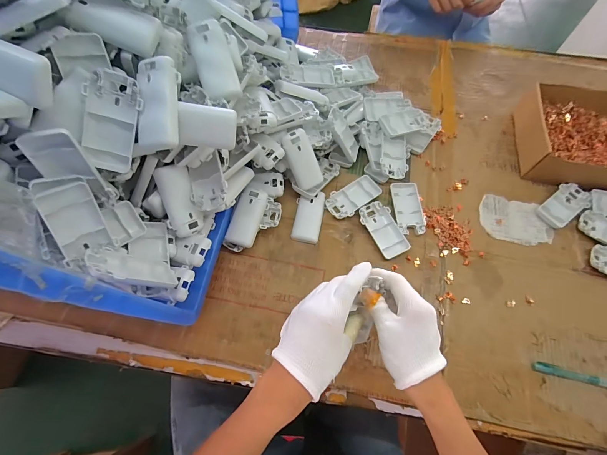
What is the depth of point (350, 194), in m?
0.509
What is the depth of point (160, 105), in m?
0.300
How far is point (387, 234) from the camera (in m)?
0.483
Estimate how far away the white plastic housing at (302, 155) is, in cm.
48.1
